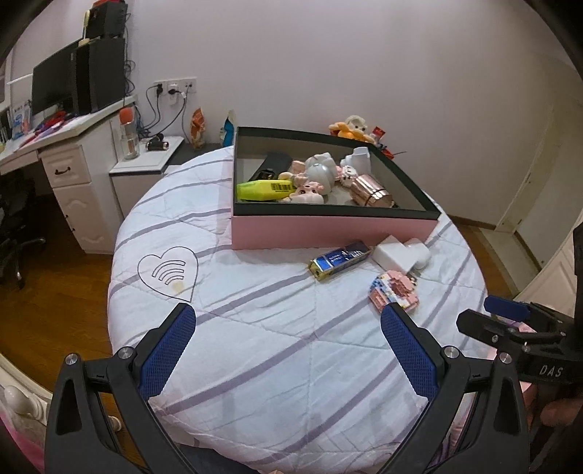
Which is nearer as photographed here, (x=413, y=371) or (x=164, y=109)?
(x=413, y=371)

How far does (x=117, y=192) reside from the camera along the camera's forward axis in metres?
0.875

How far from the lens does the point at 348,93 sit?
1.040 m

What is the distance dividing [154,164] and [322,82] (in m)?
0.953

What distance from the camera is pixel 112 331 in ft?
0.501

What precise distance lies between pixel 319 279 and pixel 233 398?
141 mm

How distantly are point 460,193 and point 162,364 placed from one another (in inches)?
92.97

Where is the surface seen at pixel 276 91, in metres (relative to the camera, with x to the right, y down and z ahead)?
(-0.054, -0.791, 1.012)

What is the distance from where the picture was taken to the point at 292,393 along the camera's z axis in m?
0.142

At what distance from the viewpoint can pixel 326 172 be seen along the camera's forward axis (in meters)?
0.306

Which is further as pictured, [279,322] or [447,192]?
[447,192]

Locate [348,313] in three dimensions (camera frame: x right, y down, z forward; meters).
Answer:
(0.059, 0.071, 0.202)

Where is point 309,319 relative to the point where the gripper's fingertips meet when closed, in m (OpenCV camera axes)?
(0.021, 0.036, 0.061)

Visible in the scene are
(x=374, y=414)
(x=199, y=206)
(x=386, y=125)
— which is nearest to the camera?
(x=374, y=414)

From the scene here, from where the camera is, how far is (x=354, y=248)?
0.253 meters

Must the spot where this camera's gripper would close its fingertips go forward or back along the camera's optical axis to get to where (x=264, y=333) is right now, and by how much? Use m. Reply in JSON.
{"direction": "forward", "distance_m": 0.045}

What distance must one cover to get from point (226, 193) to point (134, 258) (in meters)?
0.157

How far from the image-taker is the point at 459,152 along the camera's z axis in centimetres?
132.7

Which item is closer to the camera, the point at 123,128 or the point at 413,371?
the point at 413,371

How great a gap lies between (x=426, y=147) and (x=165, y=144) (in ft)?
5.514

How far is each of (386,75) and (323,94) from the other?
1.374 ft

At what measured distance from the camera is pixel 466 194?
1.655 meters

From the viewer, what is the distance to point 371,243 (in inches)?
10.88

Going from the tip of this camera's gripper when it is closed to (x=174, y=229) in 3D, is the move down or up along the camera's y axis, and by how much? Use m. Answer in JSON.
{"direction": "up", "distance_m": 0.046}

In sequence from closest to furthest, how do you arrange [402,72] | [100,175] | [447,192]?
[100,175] < [402,72] < [447,192]

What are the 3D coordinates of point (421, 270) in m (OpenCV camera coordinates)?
(0.181, 0.041, 0.260)

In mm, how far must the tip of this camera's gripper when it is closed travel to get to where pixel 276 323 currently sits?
66
